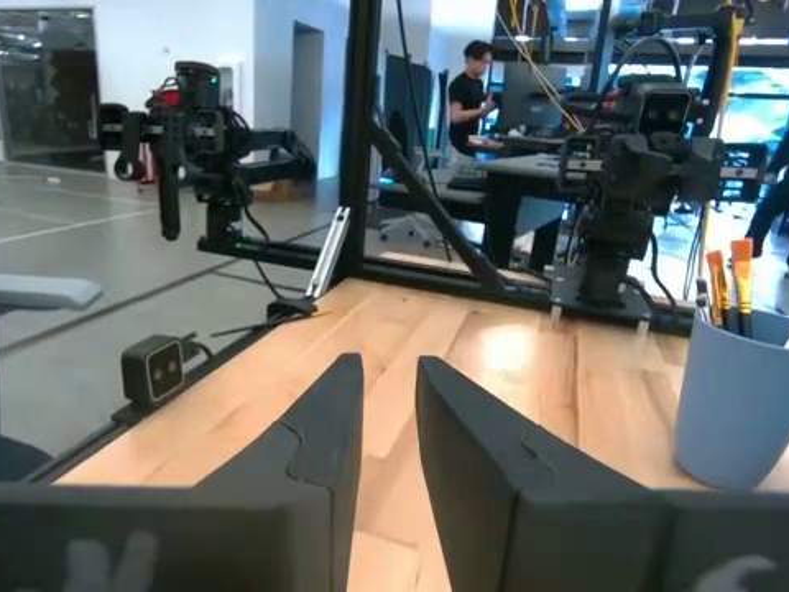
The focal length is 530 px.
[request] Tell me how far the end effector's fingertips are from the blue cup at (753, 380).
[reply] 361 mm.
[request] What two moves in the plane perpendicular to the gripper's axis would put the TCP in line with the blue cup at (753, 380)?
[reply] Right by 263 mm and down by 120 mm.
